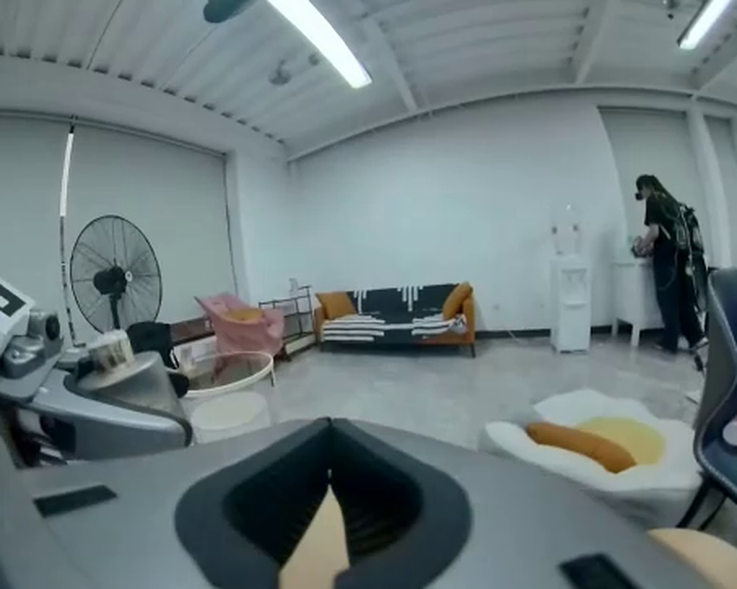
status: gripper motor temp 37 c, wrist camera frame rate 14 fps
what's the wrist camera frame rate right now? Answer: the wrist camera is running at 14 fps.
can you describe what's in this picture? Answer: it's a wide view of a white-walled lounge with a sofa, a pink armchair, a big fan, a water dispenser and a person standing at a white cabinet, with part of a gripper up close at the bottom.
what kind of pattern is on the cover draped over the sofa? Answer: it has white stripes on a black background.
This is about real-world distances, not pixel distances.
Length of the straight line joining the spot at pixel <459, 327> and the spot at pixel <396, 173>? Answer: 202 centimeters
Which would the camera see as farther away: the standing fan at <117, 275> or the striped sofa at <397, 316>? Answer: the striped sofa
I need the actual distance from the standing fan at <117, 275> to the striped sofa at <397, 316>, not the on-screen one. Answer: 248 centimeters
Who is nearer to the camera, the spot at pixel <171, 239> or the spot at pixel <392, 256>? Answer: the spot at pixel <171, 239>
